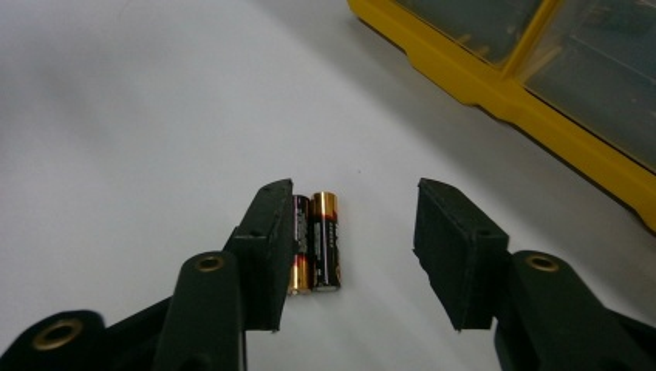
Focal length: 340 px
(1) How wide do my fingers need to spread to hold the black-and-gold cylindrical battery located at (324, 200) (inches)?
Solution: 0.5 in, roughly.
